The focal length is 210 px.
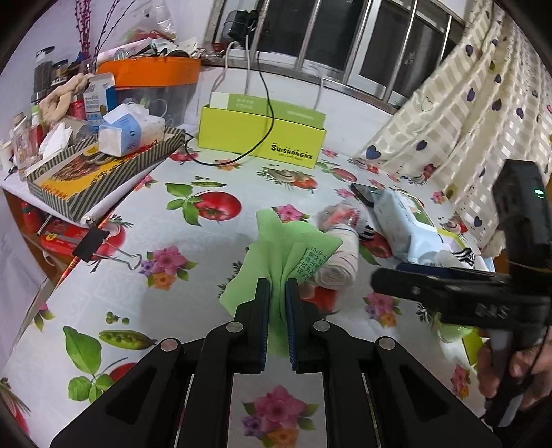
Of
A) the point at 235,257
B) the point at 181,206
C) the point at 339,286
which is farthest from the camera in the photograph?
the point at 181,206

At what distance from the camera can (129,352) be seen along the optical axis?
12.1 cm

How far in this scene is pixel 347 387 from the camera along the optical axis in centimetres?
4.7

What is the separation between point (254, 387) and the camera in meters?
0.130

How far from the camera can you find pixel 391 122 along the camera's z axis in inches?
20.03

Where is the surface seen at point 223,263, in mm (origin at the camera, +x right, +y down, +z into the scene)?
(-53, 33, 216)

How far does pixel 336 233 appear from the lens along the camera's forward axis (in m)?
0.226

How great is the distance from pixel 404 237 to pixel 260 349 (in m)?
0.276

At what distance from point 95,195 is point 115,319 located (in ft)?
0.632

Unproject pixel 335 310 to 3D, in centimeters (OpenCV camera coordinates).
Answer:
(6.2, 8.1, 20.2)

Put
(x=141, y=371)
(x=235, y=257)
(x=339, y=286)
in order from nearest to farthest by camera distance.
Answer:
(x=141, y=371) < (x=339, y=286) < (x=235, y=257)

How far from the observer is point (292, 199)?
13.40 inches

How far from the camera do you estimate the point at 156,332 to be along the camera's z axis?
0.468 ft

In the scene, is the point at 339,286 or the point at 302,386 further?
the point at 339,286

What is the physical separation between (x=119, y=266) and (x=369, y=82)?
77.8 cm

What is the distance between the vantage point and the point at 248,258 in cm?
13.2

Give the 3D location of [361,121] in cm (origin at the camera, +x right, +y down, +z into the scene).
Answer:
(26.1, -33.3, 54.0)

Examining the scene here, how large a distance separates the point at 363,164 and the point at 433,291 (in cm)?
60.3

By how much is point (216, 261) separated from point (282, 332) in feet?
0.421

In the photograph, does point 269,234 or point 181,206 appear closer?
point 269,234

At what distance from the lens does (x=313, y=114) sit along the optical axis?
0.386 metres

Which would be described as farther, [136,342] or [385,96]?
[385,96]

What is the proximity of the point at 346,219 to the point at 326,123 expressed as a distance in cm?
44.4
